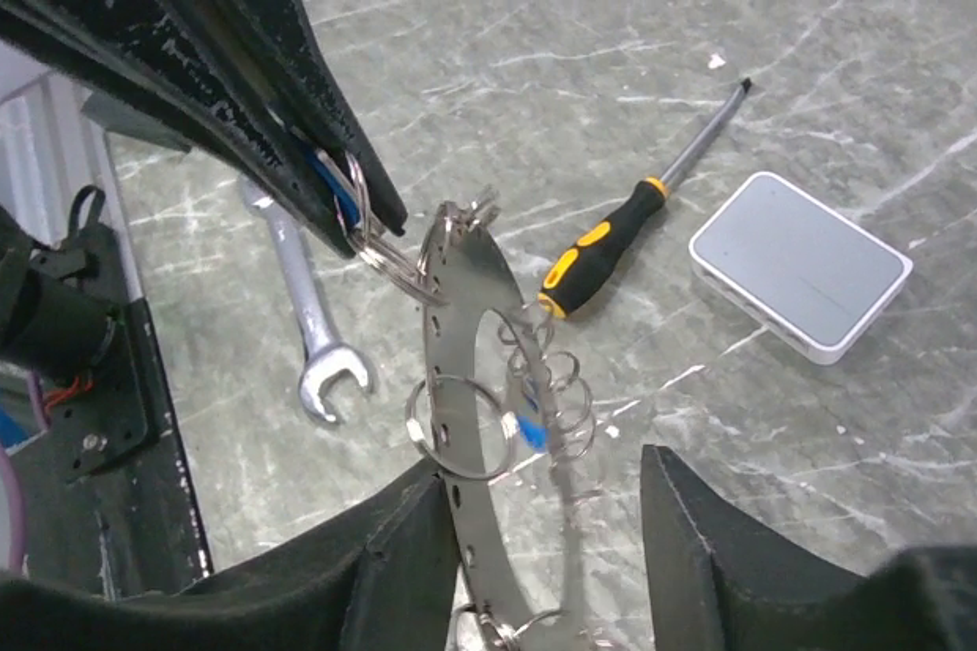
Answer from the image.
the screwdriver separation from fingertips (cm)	25.6
